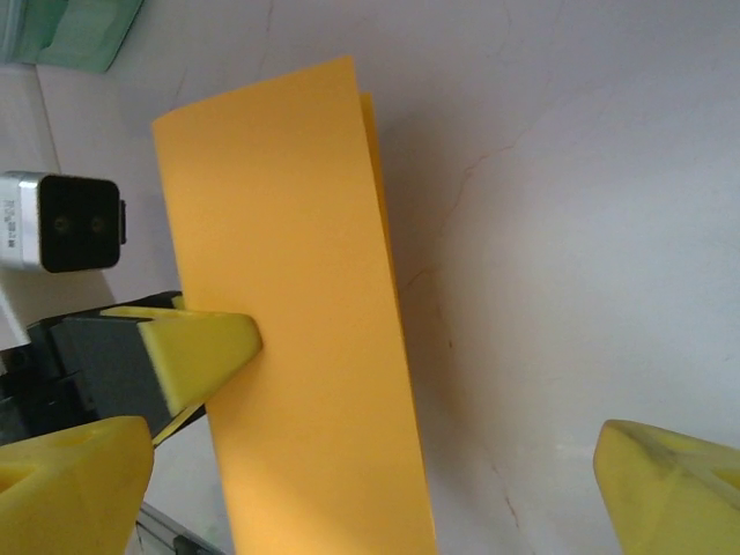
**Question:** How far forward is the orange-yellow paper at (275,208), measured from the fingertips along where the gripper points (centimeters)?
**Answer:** To be level with the orange-yellow paper at (275,208), the gripper must still advance 8.9 centimetres.

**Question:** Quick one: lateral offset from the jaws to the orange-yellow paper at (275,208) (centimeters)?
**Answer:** Seen from the wrist camera, the orange-yellow paper at (275,208) is offset from the fingertips by 3.6 centimetres to the left.

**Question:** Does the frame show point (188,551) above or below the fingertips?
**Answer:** Point (188,551) appears below the fingertips in the frame.

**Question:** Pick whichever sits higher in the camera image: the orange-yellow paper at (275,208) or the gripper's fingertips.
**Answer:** In the camera image, the orange-yellow paper at (275,208) appears higher than the gripper's fingertips.

